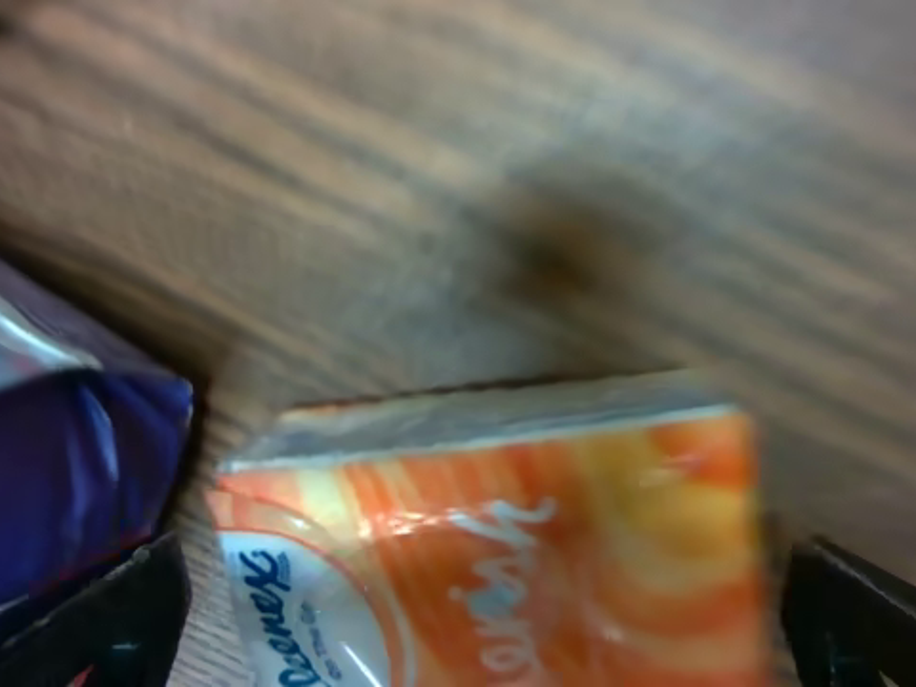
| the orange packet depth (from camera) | 0.08 m. |
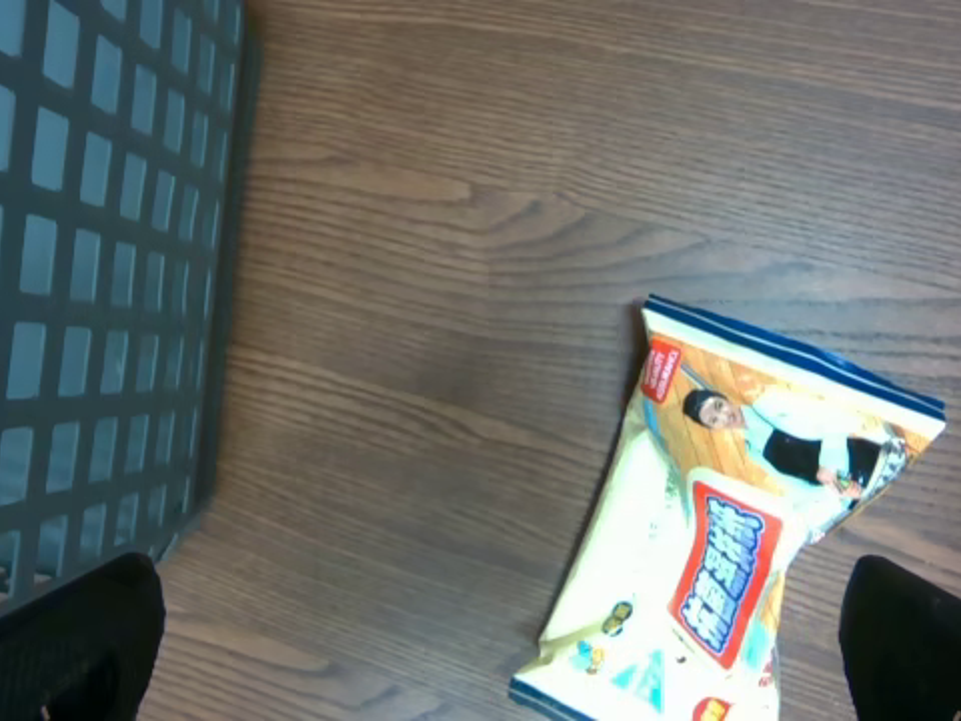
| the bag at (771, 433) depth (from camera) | 0.29 m. |
